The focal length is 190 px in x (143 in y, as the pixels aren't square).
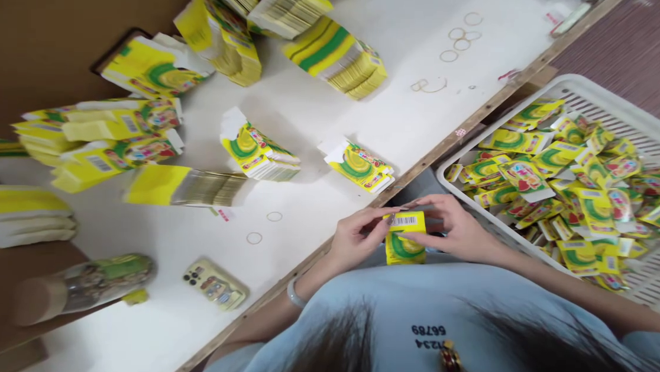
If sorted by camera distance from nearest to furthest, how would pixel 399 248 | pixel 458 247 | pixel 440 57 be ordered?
pixel 458 247
pixel 399 248
pixel 440 57

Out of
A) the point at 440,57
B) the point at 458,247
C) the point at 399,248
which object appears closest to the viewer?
the point at 458,247

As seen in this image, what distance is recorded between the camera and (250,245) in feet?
1.524

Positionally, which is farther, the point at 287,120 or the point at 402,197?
the point at 287,120

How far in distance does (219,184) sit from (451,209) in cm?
43.0

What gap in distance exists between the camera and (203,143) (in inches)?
19.33

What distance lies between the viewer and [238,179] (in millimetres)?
437

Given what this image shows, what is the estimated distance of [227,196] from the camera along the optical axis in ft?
1.468

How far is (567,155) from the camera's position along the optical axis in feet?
0.989

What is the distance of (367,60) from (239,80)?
27.2 cm

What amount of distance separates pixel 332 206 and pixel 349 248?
173 millimetres

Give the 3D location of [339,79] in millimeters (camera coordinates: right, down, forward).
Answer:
(20, -262, 345)

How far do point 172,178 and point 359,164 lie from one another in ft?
1.173

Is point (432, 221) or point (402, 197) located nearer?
point (432, 221)

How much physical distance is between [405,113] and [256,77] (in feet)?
1.095

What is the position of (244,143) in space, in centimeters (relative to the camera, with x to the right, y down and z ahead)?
(-15.2, -10.3, 37.8)

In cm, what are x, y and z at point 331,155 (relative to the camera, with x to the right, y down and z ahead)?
(0.7, -8.1, 38.3)

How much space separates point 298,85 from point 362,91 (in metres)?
0.149

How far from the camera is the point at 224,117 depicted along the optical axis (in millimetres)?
406

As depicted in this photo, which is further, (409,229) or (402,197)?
(402,197)

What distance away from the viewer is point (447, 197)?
21.5cm

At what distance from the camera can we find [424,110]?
0.349 metres

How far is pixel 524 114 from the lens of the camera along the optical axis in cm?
35.8
